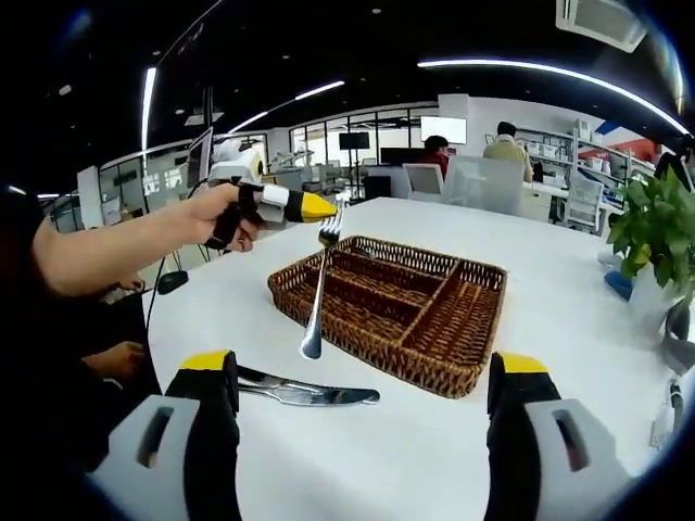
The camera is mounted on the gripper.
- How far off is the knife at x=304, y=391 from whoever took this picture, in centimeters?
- I'd estimate 22.2 centimeters.
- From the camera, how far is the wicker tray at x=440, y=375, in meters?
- Maybe 0.201 meters.
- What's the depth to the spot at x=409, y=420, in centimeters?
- It's 18.4 centimeters away.
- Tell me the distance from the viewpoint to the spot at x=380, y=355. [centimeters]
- About 24.7 centimeters from the camera.
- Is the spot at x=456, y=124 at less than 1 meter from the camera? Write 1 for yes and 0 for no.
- 0
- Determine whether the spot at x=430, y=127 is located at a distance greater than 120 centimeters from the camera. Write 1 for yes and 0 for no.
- 1
